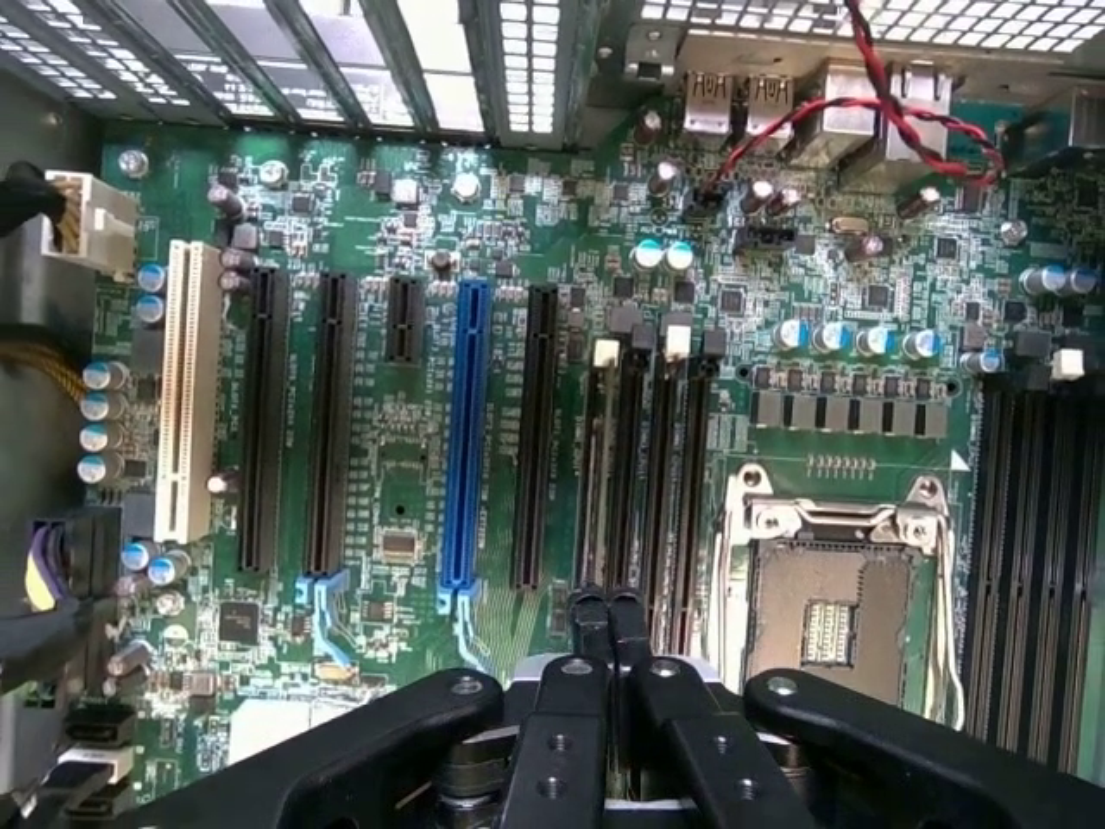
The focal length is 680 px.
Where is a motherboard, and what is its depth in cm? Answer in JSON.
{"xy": [435, 387], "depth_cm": 20.7}
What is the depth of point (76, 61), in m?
0.167
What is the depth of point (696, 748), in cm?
8.6
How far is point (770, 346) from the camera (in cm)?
20.9
